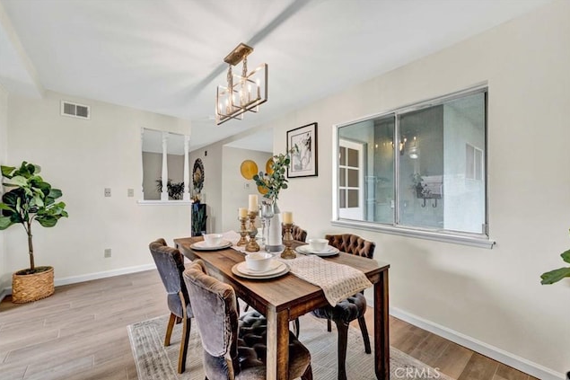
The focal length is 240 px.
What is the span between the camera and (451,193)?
2236 millimetres

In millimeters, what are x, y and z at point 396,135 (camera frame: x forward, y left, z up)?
(2617, -1207, 594)

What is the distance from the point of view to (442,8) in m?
1.68

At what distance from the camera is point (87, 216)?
3416 millimetres

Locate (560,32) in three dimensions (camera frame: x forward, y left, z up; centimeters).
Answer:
(160, -182, 104)

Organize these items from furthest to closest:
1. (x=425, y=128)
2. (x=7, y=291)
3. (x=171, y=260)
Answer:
(x=7, y=291) > (x=425, y=128) > (x=171, y=260)

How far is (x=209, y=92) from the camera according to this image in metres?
3.15

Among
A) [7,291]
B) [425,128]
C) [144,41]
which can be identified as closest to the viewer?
[144,41]

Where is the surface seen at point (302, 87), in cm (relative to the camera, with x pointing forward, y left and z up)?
(294, -22, 125)

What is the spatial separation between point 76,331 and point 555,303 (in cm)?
377

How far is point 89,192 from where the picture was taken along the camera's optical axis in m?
3.43

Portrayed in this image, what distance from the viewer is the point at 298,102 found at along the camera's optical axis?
344cm

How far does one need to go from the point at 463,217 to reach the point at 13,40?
13.4ft

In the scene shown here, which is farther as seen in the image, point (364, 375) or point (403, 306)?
point (403, 306)

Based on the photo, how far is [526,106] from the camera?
68.1 inches

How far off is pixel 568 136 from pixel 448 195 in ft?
2.80

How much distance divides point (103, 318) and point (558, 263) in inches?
149

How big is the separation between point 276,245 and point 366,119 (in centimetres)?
190

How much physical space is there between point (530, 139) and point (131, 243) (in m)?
4.77

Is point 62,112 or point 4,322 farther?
point 62,112

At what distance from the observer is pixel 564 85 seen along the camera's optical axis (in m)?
1.58

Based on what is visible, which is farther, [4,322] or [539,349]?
[4,322]

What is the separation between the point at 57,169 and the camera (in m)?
3.22
